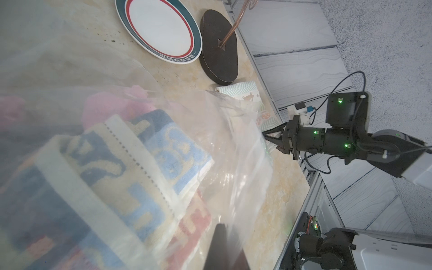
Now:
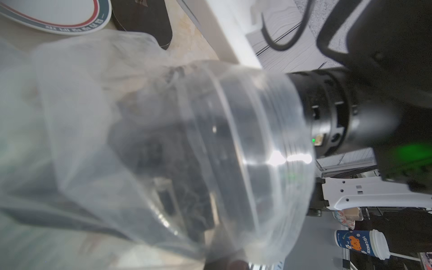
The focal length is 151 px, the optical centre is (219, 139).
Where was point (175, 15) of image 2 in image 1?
[240, 59]
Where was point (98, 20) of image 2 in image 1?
[191, 55]
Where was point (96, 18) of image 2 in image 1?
[190, 54]
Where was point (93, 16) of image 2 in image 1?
[188, 51]
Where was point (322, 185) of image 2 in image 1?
[354, 249]
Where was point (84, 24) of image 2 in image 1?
[181, 57]
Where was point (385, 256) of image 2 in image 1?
out of view
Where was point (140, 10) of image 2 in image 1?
[219, 52]
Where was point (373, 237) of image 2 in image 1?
out of view
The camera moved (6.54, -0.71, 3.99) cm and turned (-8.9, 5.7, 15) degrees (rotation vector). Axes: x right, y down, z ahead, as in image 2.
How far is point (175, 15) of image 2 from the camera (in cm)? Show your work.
Same point in image 1: (240, 59)
Lens distortion: small, but non-square pixels can throw off triangulation
Depth by eye ≈ 40.6 cm
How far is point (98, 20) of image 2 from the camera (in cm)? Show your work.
Same point in image 1: (191, 55)
Lens distortion: small, but non-square pixels can throw off triangulation
Depth by eye ≈ 26.4 cm
